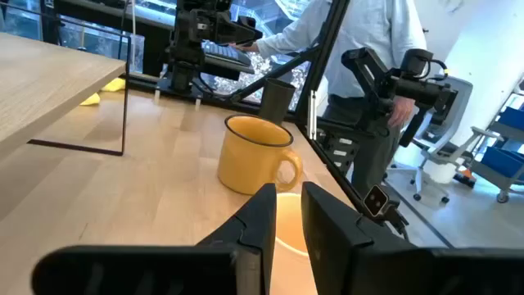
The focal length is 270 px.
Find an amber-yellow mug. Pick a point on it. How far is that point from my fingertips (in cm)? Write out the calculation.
Where the fingertips would meet: pixel (289, 196), depth ≈ 11.0 cm
Amber-yellow mug: pixel (251, 168), depth ≈ 40.4 cm
Forward = object depth - fingertip depth = 40.4 - 11.0 = 29.4 cm
Right of the fingertips ≈ -2.9 cm
Down from the fingertips ≈ 0.9 cm
Distance = √(forward² + right² + down²) = √(29.4² + (-2.9)² + 0.9²) = 29.6 cm
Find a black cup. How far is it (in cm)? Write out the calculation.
Location: (279, 90)
Opposite edges: (262, 96), (288, 106)
Size in the image = √((288 - 262)² + (106 - 96)²) = 28 px
Real size ≈ 7.0 cm
Depth = focal length × real size / size in the image = 270 × 7.0 / 28 = 67.5 cm
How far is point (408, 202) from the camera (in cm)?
217.8
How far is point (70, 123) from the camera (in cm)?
47.2
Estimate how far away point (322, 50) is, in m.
0.74
